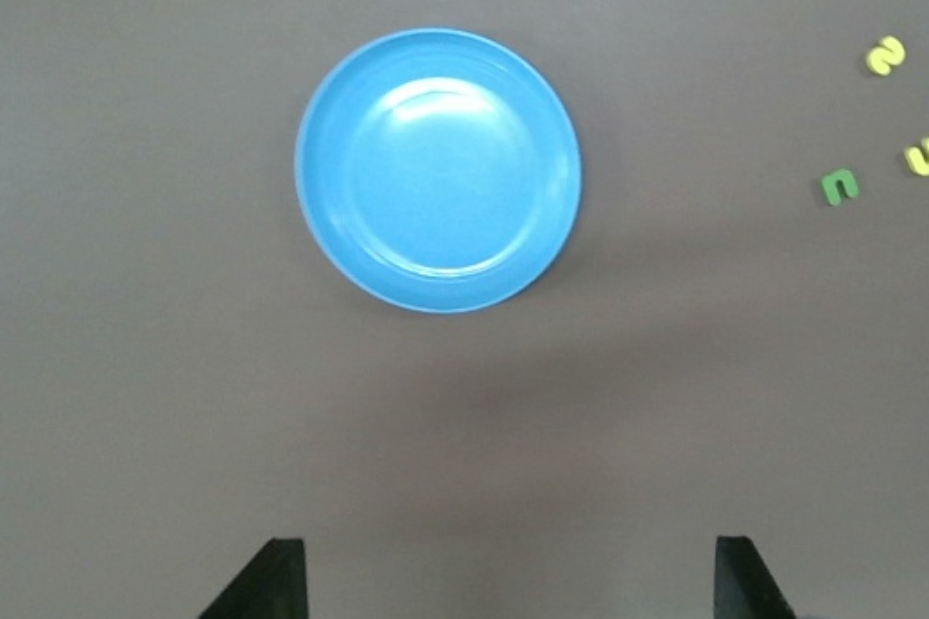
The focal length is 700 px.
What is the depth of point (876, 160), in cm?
51.8
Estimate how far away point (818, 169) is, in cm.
51.8
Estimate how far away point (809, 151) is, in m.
0.51
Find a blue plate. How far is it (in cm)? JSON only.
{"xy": [440, 169], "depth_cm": 50.0}
